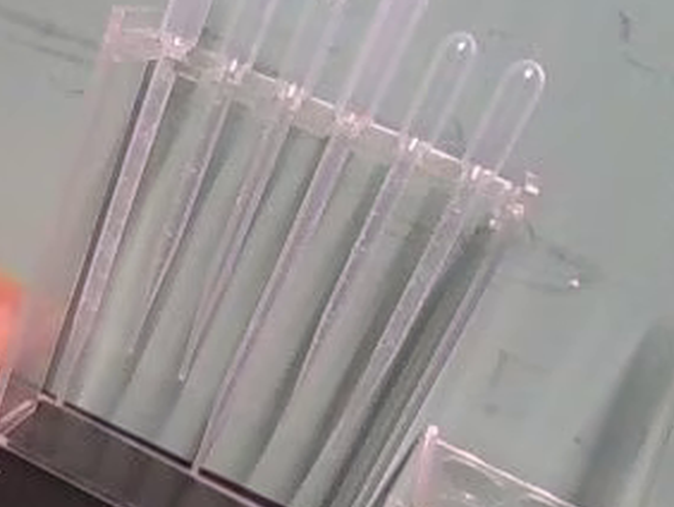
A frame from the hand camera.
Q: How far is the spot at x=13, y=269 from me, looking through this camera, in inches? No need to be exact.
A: 17 in
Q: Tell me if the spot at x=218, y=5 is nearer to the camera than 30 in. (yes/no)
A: yes
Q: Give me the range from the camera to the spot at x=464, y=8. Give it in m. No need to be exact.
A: 0.37 m
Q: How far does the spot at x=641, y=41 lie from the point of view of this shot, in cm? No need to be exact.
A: 36 cm
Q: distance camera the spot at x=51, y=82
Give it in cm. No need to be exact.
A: 40 cm
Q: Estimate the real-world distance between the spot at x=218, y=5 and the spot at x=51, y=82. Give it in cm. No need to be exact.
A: 8 cm
